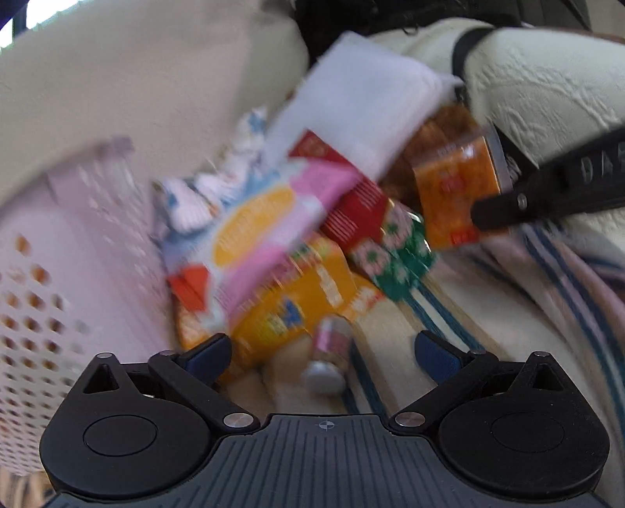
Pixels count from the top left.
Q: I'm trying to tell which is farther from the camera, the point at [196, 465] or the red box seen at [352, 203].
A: The red box seen at [352, 203]
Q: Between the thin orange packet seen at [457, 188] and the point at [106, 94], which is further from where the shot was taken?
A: The point at [106, 94]
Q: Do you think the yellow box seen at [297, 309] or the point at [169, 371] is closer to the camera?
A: The point at [169, 371]
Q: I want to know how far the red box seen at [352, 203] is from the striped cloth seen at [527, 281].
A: 0.127 meters
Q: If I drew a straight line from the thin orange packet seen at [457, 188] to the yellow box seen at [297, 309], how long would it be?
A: 0.120 meters
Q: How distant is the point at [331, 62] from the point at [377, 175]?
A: 0.139 meters
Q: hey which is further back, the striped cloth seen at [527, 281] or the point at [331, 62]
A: The point at [331, 62]
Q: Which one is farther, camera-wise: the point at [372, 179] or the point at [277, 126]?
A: The point at [277, 126]
